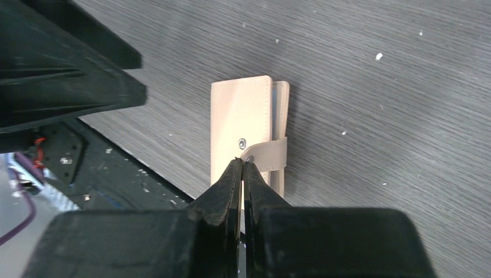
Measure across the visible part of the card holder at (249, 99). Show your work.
Real size ≈ 6.1 cm
Edges: (211, 133), (285, 136)
Size in the image = √((285 − 211)² + (136 − 133)²) = 74 px
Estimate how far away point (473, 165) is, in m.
0.170
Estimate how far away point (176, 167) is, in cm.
26.3
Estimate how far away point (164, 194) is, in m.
0.272
